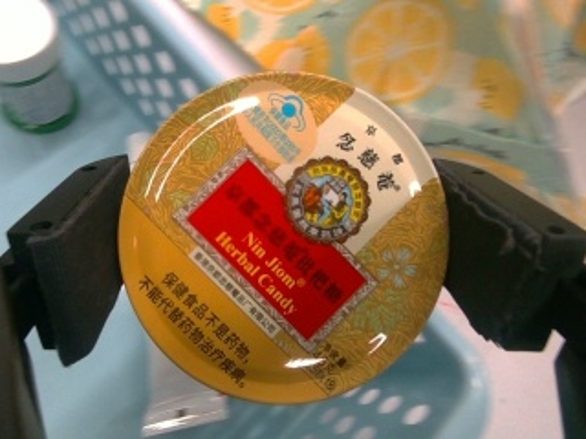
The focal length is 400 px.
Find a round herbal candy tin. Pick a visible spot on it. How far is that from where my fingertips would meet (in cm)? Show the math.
Where the fingertips would meet: pixel (268, 202), depth ≈ 10.8 cm
Round herbal candy tin: pixel (284, 220), depth ≈ 7.6 cm
Forward = object depth - fingertip depth = 7.6 - 10.8 = -3.2 cm
Right of the fingertips ≈ 0.2 cm
Down from the fingertips ≈ 0.5 cm
Straight-line distance = √(forward² + right² + down²) = √((-3.2)² + 0.2² + 0.5²) = 3.2 cm
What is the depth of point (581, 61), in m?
0.28
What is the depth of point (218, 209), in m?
0.07
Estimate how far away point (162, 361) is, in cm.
16.7
